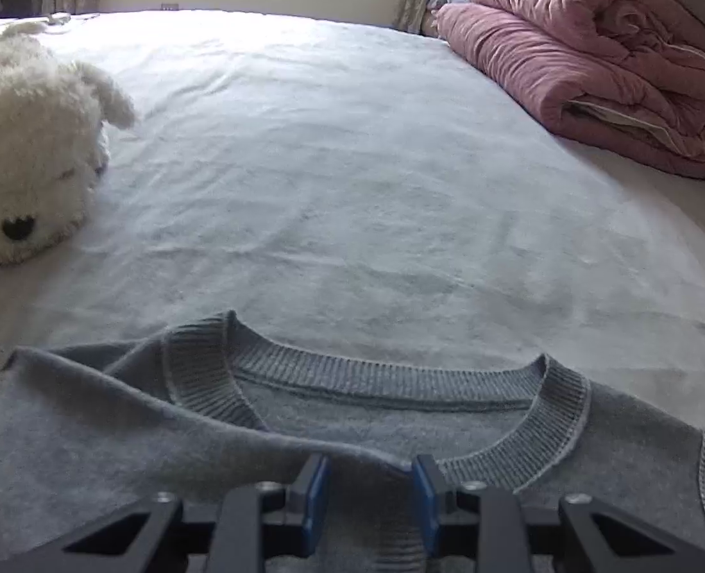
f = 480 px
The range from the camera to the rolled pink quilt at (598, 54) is 642 mm.
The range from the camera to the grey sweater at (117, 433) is 165 mm.
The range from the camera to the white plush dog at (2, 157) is 213 mm.
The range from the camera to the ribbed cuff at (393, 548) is 148 mm.
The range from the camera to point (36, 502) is 131 mm.
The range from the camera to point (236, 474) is 163 mm.
